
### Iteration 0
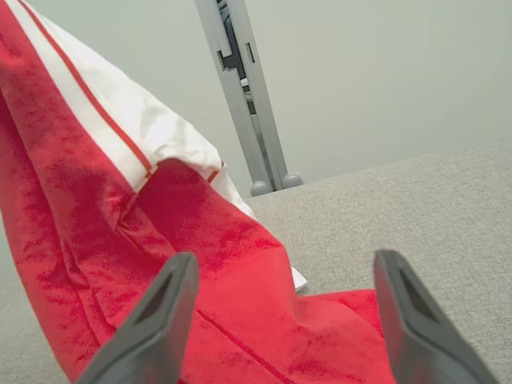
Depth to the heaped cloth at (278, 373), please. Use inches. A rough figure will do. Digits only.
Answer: 8
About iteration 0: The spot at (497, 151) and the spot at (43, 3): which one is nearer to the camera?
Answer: spot at (497, 151)

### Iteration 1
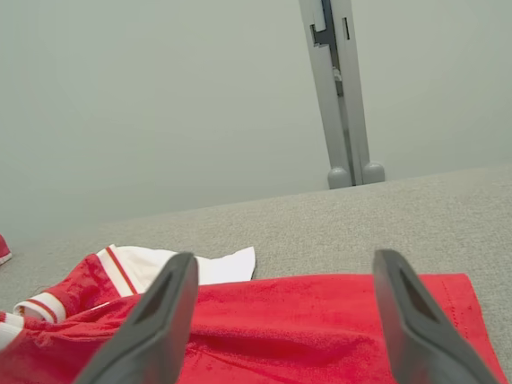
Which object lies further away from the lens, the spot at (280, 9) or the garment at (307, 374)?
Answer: spot at (280, 9)

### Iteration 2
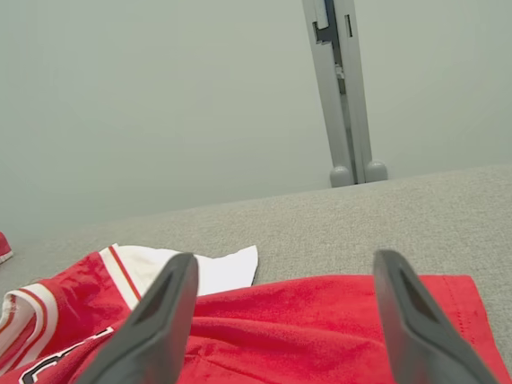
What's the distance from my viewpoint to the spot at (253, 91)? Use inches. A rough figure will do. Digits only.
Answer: 33
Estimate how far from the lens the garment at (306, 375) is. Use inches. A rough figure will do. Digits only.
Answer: 9
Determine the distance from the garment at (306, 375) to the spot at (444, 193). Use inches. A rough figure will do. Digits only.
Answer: 11
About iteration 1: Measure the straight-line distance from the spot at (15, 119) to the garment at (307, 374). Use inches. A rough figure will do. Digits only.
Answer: 37
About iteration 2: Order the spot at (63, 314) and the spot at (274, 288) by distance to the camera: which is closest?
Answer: spot at (274, 288)
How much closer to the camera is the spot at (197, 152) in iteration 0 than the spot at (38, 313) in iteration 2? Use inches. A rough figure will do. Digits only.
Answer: 2
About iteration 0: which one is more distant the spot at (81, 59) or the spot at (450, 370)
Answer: spot at (81, 59)
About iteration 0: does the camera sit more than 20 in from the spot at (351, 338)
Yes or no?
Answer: No
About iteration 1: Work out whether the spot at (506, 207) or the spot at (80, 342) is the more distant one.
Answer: spot at (506, 207)
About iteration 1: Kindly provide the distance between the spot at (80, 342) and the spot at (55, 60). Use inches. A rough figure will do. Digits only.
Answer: 30
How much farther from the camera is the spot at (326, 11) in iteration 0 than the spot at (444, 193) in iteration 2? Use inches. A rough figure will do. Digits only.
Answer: 15
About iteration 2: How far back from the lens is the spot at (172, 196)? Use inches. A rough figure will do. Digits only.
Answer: 38
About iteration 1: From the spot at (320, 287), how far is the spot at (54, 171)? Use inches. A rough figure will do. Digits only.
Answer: 34
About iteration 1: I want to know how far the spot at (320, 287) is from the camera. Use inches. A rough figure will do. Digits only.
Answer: 11
